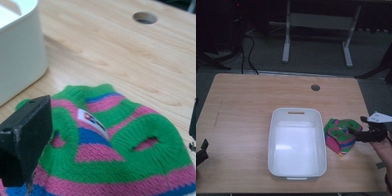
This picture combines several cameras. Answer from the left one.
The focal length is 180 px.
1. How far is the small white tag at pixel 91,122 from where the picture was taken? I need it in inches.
approx. 7 in
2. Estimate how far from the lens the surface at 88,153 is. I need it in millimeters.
approx. 144 mm
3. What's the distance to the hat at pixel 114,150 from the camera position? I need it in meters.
approx. 0.15 m
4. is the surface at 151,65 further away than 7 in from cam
yes
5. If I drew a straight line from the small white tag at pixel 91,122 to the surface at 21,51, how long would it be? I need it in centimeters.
approx. 11 cm
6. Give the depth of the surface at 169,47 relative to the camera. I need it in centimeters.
approx. 30 cm
